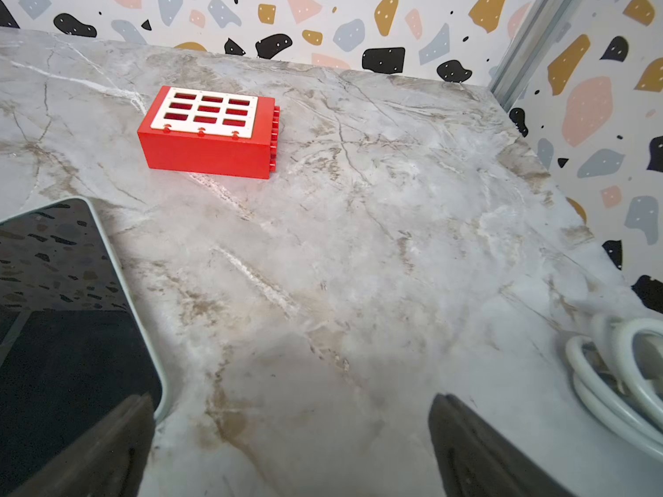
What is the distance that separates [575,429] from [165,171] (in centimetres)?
30.2

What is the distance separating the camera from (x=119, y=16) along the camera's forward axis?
0.325m

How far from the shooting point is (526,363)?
0.193m

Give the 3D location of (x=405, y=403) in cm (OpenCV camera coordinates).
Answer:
(3.7, 7.6, 16.3)

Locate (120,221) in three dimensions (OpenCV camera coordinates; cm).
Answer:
(-14.6, -1.7, 18.6)

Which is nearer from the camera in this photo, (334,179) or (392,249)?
(392,249)

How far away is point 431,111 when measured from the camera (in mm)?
355

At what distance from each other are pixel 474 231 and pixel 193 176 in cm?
22.8

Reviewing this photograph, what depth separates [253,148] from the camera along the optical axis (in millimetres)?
215

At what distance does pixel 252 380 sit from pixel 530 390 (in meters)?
0.155

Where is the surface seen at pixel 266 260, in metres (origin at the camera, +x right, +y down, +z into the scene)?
(-0.045, 0.007, 0.193)

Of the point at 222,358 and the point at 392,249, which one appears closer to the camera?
the point at 222,358

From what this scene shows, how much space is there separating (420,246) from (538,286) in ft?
0.275

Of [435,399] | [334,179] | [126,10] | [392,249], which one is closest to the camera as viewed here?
[435,399]

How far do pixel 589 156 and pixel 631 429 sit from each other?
0.272 m

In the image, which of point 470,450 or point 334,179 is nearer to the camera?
point 470,450

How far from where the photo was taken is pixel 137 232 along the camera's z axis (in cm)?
18.4

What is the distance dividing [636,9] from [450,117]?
0.555 feet

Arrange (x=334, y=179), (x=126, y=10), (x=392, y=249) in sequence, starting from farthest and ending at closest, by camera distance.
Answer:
(x=126, y=10) > (x=334, y=179) > (x=392, y=249)

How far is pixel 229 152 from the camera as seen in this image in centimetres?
21.5

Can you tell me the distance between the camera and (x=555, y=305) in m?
0.224

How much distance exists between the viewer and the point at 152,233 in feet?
0.609

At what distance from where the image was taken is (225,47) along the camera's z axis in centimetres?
36.5
